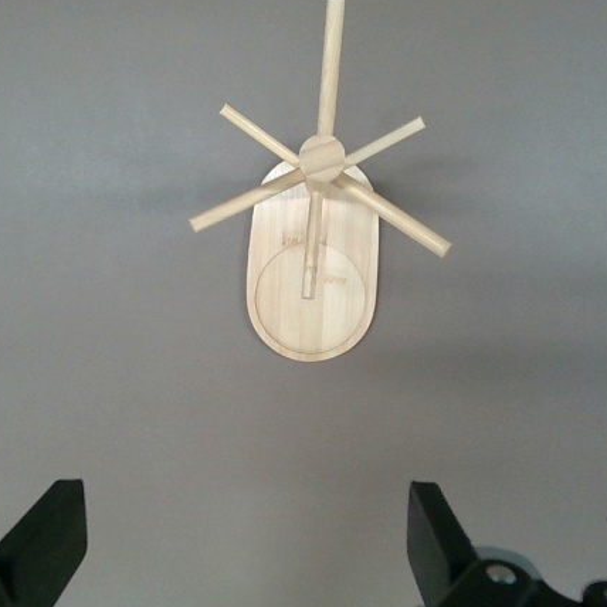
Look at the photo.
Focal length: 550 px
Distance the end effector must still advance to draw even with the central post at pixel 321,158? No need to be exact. 0.14 m
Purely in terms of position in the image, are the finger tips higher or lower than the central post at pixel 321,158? lower
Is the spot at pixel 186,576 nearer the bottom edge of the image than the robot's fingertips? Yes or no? yes
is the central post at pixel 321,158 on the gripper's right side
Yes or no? yes
